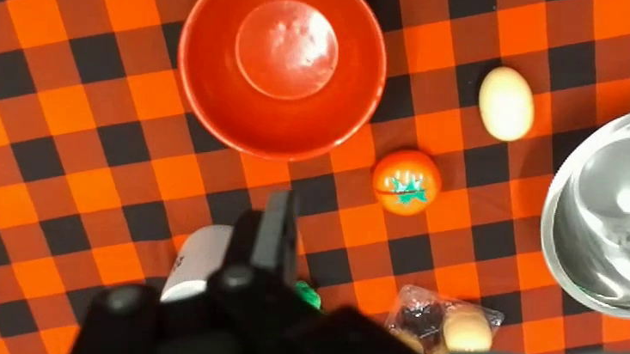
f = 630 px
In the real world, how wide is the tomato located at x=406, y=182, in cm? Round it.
About 6 centimeters
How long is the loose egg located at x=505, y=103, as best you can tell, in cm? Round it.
About 6 centimeters
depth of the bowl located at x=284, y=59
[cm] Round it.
About 55 centimeters
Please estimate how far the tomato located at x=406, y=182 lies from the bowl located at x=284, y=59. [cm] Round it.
About 15 centimeters
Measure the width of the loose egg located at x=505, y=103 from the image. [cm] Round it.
About 4 centimeters
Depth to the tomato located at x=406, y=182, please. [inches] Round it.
About 22 inches
